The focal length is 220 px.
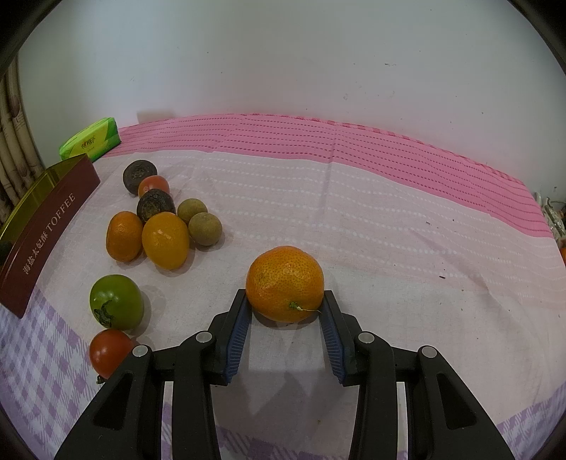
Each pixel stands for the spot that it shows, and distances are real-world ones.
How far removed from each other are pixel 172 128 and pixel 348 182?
0.327 m

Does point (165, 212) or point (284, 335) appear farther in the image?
point (165, 212)

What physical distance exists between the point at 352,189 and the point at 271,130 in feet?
0.547

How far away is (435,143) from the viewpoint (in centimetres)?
29.1

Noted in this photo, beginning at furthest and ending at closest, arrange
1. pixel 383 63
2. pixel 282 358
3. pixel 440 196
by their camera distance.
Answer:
pixel 383 63
pixel 440 196
pixel 282 358

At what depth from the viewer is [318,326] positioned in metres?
0.118

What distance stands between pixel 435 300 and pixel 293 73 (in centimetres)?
35.7

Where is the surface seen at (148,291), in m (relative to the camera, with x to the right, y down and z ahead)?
(-0.095, 0.036, 0.129)

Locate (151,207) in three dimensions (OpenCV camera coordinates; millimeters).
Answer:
(-104, -25, 148)

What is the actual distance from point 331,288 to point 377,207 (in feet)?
0.314

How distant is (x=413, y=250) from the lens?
15.3cm

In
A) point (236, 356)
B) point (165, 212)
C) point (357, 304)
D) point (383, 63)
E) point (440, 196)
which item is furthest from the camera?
point (383, 63)

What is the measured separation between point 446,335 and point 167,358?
0.161 metres

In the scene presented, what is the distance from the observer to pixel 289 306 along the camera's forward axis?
0.099 meters

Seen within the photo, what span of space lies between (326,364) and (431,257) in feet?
0.393

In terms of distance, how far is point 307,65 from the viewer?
10.28 inches

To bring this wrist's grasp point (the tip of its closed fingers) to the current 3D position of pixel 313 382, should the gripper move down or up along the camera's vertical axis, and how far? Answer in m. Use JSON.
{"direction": "down", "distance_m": 0.039}

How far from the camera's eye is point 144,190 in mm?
165

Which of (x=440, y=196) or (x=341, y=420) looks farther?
(x=440, y=196)

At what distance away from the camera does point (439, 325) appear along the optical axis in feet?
0.367

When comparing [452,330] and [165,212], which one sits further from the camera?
[165,212]

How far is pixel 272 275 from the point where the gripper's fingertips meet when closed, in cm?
3.6

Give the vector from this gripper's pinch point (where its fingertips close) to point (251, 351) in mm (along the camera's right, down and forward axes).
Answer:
(-19, 25, -21)

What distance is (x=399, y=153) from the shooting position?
10.20 inches

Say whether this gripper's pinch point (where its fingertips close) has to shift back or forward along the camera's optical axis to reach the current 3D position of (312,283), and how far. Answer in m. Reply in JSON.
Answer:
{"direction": "back", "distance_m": 0.028}

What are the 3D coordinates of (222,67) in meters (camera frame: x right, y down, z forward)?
(-0.107, -0.299, 0.283)

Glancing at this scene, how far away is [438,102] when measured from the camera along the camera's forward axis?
23.7cm
